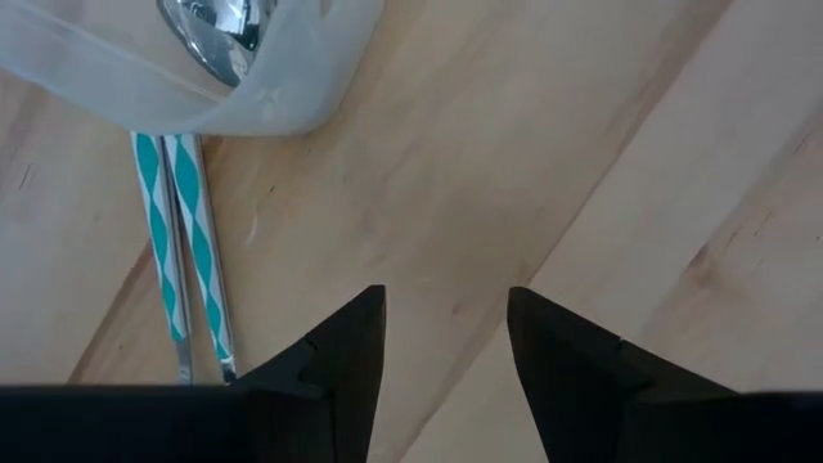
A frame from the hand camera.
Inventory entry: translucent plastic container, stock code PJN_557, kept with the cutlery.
How far is the teal-striped spoons located at (x=162, y=234) in front of your fingers, counting only the gripper's forward direction? Report lengths in centimeters. Round it. Answer in JSON. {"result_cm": 6}
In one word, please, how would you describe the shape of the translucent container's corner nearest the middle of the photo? Rounded
If I wanted my jaws lined up with the teal-striped spoons located at (x=162, y=234), how far would I slide sideways? Report lengths in centimeters. Round it. Answer in JSON. Positive means right. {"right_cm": -11}
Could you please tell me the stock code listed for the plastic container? Stock code PJN_557
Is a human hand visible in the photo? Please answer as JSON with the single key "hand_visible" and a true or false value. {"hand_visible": false}
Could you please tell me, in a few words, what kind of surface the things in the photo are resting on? A light wooden surface
